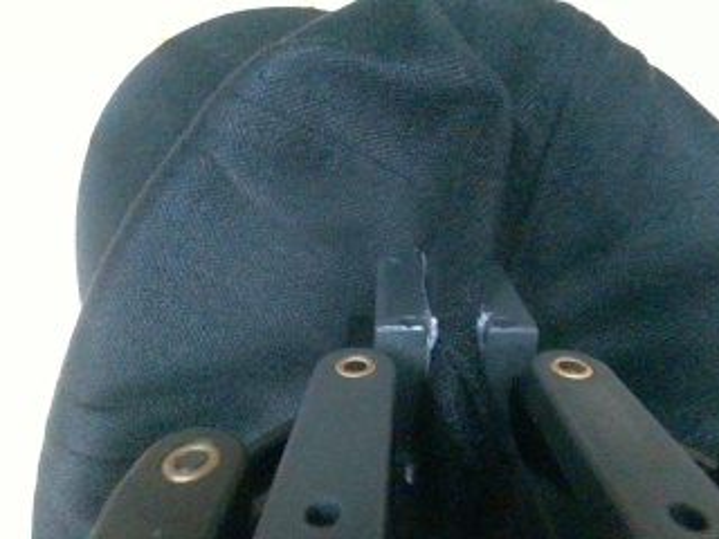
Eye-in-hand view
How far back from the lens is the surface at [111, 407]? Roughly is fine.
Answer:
0.10 metres from the camera.
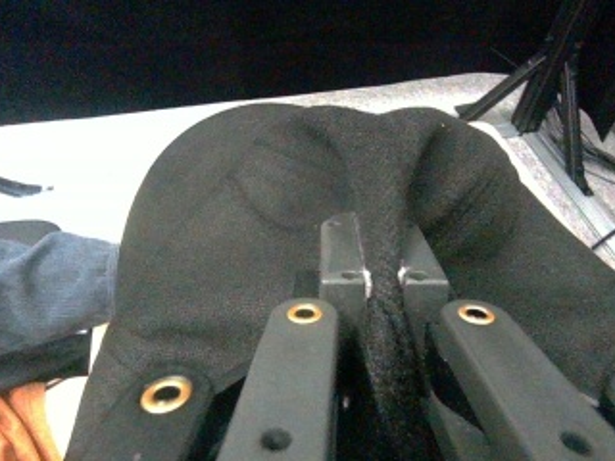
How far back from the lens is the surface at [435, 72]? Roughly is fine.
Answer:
1.56 metres from the camera.
